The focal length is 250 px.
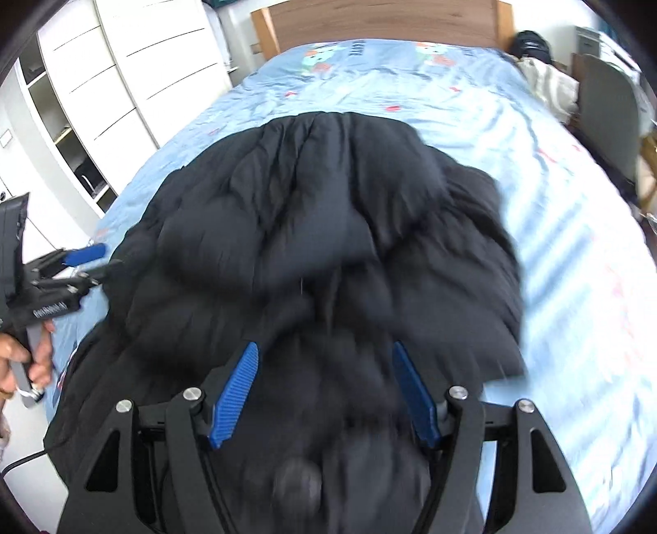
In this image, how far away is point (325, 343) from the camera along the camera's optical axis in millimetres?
139

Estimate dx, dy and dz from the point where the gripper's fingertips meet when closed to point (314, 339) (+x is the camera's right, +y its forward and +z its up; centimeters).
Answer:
(-0.7, 1.2, 0.1)

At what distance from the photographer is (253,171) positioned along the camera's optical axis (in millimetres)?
205

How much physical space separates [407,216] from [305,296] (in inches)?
3.39

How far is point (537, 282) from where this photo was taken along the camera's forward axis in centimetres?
19.3

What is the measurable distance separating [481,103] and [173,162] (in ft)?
2.803

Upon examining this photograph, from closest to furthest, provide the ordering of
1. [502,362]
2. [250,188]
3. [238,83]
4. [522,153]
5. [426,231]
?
[502,362]
[426,231]
[250,188]
[522,153]
[238,83]

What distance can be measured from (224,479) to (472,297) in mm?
187

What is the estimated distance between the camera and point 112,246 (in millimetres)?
419

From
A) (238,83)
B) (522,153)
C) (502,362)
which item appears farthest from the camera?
(238,83)

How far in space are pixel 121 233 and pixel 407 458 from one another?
0.632 m

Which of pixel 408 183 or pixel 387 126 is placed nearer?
pixel 408 183

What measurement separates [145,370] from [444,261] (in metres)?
0.247

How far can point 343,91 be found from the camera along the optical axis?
60.4 cm

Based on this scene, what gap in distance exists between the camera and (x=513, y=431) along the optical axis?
0.051 metres

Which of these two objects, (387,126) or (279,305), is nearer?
(279,305)

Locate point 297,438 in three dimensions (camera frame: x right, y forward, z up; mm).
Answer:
(-16, 124, -94)

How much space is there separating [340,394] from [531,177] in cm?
41.5

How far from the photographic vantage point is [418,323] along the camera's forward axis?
12.8 centimetres

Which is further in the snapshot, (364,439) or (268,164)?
(268,164)

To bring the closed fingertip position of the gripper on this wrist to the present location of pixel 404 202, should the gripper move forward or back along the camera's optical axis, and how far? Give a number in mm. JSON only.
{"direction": "forward", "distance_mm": 35}

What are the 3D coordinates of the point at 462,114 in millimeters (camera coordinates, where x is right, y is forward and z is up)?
(309, 418, 363)

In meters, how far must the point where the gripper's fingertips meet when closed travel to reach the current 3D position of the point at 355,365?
0.019

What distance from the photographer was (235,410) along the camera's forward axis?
0.253ft

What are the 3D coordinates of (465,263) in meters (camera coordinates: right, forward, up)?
(0.090, 0.144, 0.008)

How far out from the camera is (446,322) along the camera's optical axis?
0.412ft

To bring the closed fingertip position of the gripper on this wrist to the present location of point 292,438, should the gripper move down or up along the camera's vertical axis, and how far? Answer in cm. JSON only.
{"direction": "down", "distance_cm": 5.7}
